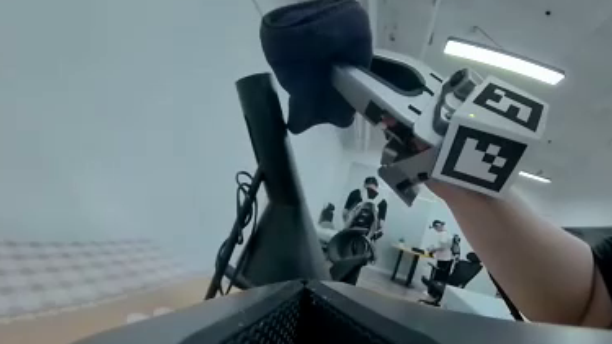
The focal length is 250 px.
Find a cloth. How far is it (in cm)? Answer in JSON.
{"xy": [315, 56], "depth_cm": 21.2}
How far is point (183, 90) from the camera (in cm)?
105.7
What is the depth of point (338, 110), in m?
0.26
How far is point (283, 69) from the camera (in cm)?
22.2
